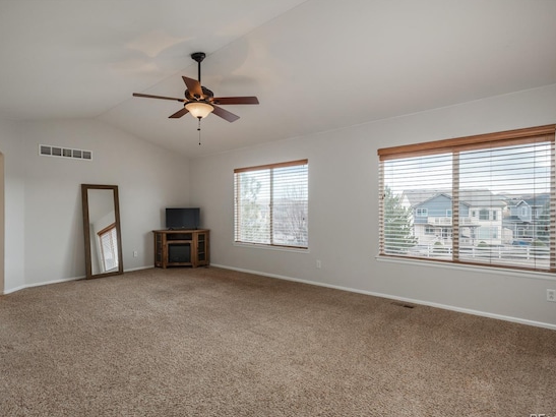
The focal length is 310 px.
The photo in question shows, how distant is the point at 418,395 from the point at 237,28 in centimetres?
339

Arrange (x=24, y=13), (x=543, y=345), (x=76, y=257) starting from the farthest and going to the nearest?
(x=76, y=257) > (x=543, y=345) > (x=24, y=13)

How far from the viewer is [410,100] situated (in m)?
3.97

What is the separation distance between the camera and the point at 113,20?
2599mm

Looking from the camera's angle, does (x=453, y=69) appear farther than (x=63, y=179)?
No

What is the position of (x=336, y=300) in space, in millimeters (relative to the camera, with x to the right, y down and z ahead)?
(831, 1303, 4397)

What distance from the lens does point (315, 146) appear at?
5.32 metres

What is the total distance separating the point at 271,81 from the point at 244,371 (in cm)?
327

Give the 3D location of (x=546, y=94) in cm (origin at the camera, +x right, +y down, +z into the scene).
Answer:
(289, -123, 342)

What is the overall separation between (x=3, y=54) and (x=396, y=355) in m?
4.58

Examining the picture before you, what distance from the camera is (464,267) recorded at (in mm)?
3897

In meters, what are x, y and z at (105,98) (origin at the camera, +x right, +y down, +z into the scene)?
(-2.62, -1.67, 4.63)

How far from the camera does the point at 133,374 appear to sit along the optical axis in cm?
240

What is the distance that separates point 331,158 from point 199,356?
3.57 metres

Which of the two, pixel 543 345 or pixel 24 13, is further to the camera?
pixel 543 345

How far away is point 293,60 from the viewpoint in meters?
3.46

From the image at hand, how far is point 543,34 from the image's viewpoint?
2.72 m

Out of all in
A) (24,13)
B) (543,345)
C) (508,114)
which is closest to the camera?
(24,13)

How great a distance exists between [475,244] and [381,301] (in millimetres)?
1384

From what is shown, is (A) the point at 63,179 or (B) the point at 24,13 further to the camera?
(A) the point at 63,179

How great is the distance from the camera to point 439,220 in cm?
417

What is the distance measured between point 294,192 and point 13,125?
186 inches

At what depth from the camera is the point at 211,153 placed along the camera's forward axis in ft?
23.0
